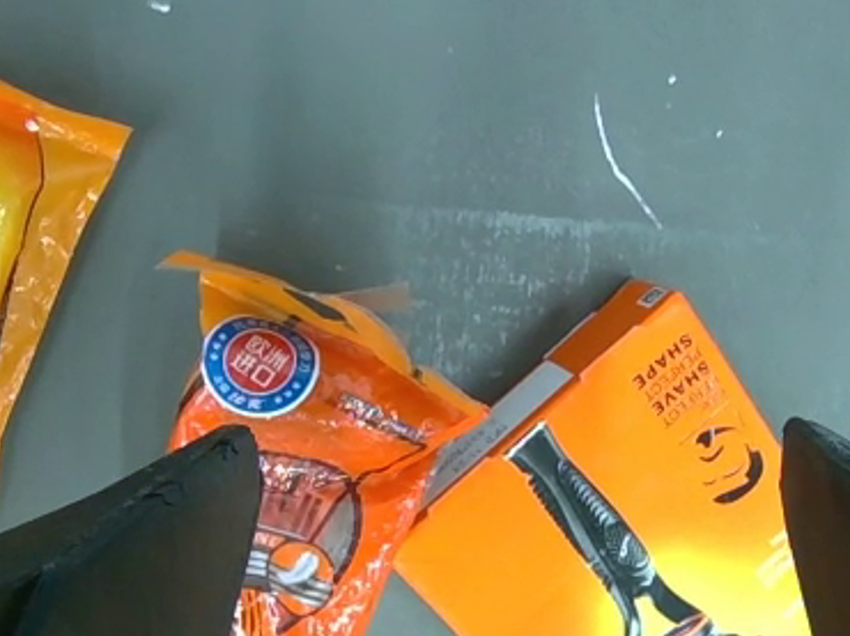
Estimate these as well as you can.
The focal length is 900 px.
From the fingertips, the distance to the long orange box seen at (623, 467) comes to 0.091 metres.
